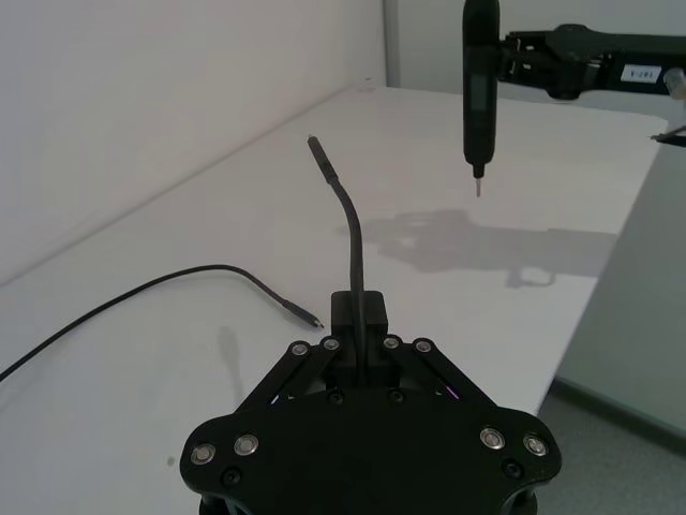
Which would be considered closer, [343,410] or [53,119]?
[343,410]

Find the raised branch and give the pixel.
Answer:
(343, 199)

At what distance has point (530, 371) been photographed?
28.8 cm

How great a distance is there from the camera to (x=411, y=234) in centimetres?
42.9

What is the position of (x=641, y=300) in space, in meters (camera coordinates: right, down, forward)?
(0.534, 0.075, 0.744)

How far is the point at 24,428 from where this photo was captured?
0.934 ft

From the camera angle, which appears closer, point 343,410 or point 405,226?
point 343,410

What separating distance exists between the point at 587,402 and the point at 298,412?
1.030m

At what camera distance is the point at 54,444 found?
0.275 metres

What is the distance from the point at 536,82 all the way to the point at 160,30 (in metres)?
0.422

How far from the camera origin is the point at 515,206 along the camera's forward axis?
0.447 m

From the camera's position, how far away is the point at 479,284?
1.185 ft

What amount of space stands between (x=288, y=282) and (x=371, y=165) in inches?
9.44

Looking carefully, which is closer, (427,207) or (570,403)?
(427,207)

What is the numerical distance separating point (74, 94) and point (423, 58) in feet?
1.905

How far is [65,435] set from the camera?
28.1 cm

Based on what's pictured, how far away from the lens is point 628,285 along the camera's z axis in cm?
74.6

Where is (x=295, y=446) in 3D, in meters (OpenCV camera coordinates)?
(-0.011, 0.044, 0.099)
